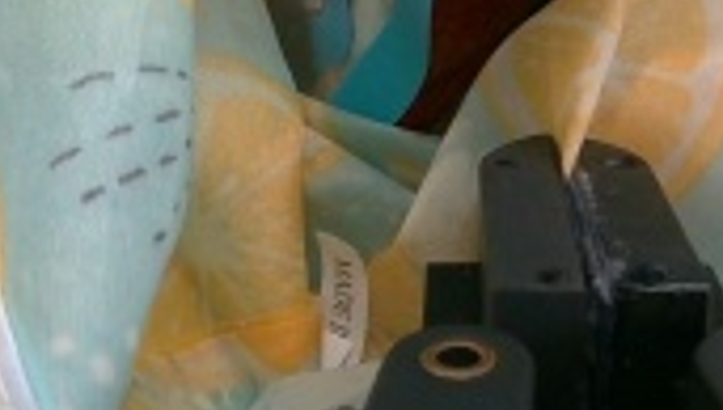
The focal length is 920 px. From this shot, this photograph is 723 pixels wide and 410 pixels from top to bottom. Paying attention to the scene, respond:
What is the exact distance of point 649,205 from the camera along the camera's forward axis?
0.09m

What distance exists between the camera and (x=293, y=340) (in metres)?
0.12

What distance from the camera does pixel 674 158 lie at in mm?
108

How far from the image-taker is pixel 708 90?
0.11m

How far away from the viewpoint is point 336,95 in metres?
0.12

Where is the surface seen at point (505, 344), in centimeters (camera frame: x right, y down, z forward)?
(1.2, 1.1, 7.4)

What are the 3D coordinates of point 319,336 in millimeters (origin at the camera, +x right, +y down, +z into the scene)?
(-5, 16, 116)

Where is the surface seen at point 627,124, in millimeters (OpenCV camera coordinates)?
(33, -10, 110)

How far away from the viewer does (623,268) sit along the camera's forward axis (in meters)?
0.08

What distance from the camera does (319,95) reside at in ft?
0.41

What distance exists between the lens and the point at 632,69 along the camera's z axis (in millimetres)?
109

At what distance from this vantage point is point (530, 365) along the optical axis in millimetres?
71
